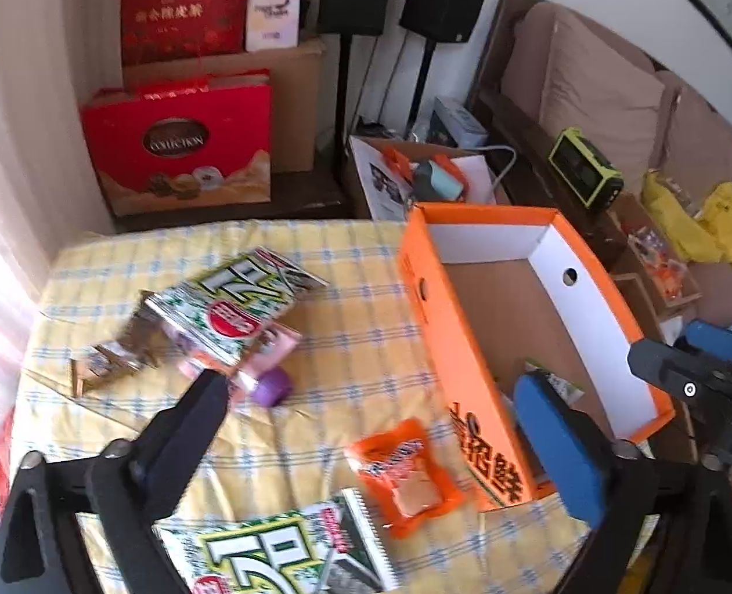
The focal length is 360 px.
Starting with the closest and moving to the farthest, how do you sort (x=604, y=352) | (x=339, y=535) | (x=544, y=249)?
(x=339, y=535)
(x=604, y=352)
(x=544, y=249)

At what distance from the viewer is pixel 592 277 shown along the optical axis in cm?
30.9

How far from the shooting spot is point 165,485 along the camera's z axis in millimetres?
65

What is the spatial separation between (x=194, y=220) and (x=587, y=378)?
645 millimetres

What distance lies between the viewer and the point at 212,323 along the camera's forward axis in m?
0.220

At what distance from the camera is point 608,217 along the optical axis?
53.6cm

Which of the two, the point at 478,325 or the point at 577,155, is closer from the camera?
the point at 478,325

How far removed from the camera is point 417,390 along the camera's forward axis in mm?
278

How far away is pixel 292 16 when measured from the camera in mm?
474

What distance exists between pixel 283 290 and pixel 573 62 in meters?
0.911

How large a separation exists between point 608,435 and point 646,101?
1075 mm

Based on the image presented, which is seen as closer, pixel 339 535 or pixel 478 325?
pixel 339 535

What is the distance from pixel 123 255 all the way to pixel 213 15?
424 mm

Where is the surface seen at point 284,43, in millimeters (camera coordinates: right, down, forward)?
(-148, -450, 512)

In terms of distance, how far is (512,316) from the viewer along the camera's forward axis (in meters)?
0.337

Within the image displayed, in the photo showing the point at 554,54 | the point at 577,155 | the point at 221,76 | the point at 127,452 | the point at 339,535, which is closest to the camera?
the point at 127,452

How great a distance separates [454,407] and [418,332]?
0.080 metres

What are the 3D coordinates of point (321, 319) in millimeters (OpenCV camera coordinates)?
(-38, 20, 305)

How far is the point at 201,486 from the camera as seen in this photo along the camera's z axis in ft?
0.669

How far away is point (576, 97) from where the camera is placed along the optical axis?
68.9 cm

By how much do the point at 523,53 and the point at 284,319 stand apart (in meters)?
0.967

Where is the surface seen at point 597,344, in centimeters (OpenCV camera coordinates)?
(22.8, 5.1, 30.1)
